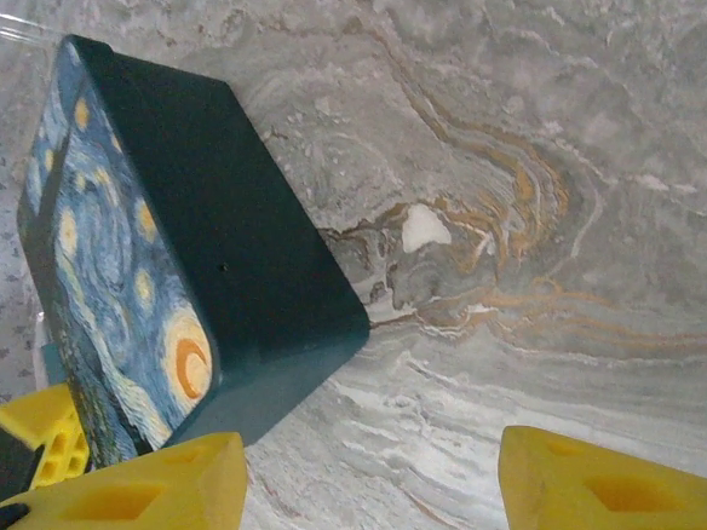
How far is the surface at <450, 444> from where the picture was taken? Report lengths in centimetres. 17.8 centimetres, roughly.
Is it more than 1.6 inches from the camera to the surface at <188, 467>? Yes.
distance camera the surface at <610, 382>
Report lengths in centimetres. That's 13.9 centimetres.
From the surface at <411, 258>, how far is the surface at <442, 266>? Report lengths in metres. Around 0.014 metres, point to point.
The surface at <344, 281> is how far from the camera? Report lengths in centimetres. I'd say 20.5 centimetres.
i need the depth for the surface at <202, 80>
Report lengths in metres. Roughly 0.240 metres.
